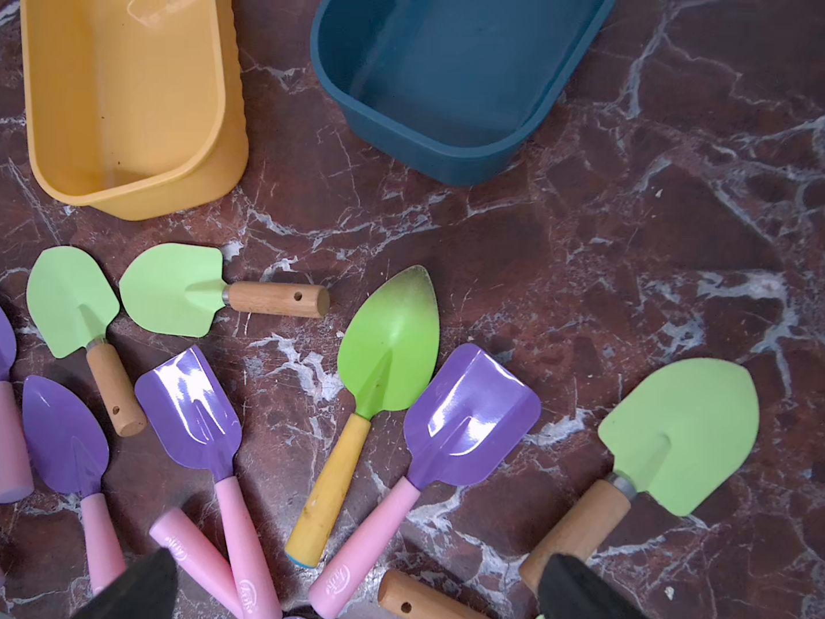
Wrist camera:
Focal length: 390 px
The left/right displacement of the yellow handle located at <312, 529> relative to the tool tip is 31 mm left.
The side of the gripper that the purple shovel located at <474, 414> is on is the right.
The separation between the fingertips and the green shovel located at <389, 344> measures 210 mm.
